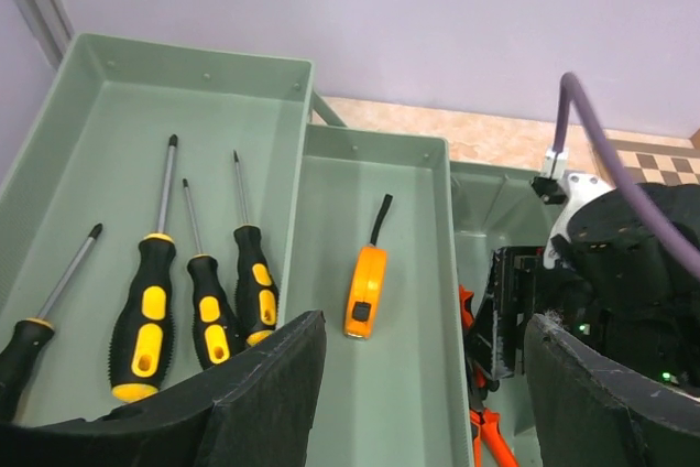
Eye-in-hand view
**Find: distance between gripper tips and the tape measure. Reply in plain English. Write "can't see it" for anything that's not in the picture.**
About 189 millimeters.

